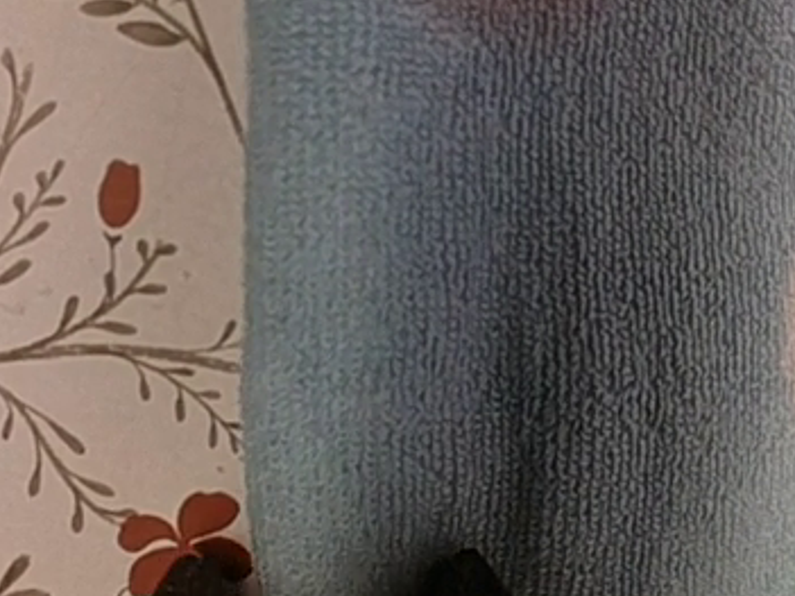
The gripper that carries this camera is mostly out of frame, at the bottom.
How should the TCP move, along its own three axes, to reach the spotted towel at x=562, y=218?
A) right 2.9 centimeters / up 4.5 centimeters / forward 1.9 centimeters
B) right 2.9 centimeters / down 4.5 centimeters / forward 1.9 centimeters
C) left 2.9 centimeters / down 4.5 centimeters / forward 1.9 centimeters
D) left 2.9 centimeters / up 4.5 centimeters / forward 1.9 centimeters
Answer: A
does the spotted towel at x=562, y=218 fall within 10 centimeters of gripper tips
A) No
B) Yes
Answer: B
